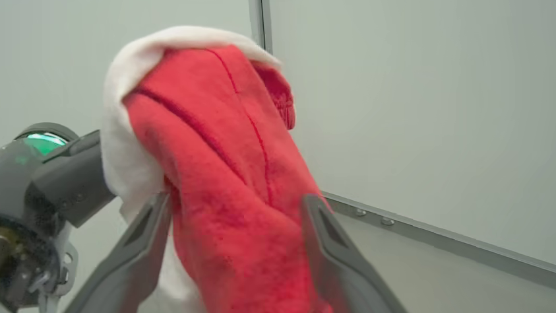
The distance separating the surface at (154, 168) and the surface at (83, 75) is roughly 22 in.
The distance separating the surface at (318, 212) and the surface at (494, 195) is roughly 32 in.
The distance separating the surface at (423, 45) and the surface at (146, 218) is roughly 31 in.
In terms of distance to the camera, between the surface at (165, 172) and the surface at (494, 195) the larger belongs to the surface at (494, 195).
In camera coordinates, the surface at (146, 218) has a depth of 4 in.
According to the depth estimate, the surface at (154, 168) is 5 in from the camera.
